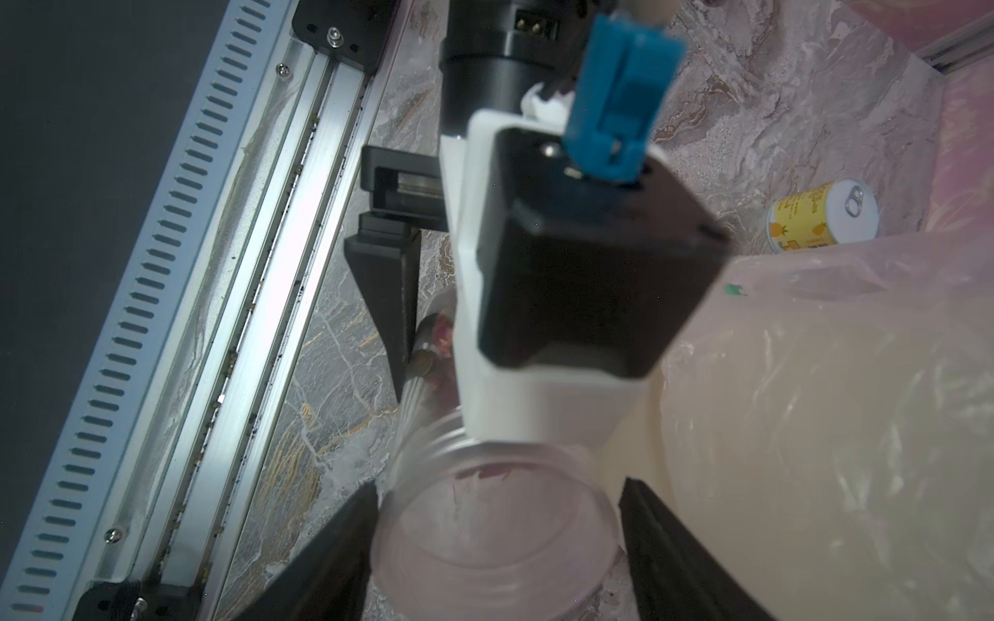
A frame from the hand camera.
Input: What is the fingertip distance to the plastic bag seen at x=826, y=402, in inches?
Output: 4.9 in
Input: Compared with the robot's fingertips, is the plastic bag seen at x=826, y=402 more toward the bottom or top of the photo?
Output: top
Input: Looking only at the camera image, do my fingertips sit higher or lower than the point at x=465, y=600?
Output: higher
